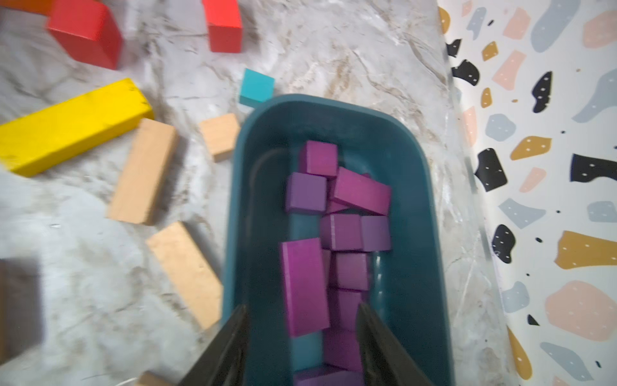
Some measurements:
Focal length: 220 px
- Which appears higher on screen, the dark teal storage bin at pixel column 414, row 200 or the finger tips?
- the dark teal storage bin at pixel column 414, row 200
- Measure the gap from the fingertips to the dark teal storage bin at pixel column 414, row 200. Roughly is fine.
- approx. 15 cm
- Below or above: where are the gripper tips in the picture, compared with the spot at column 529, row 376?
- above
